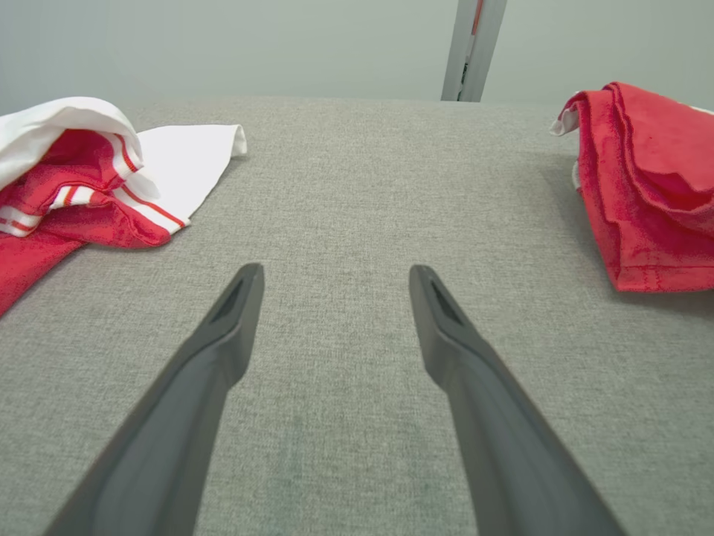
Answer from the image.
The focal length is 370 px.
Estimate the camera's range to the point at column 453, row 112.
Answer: 37.4 cm
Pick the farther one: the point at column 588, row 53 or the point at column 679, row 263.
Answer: the point at column 588, row 53
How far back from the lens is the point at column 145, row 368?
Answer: 16.0 cm
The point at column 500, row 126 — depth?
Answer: 34.4 cm
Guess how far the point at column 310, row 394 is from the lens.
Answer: 15.9 cm
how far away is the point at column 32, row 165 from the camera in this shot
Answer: 17.8 cm
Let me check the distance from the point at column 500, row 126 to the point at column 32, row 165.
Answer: 36.0 cm
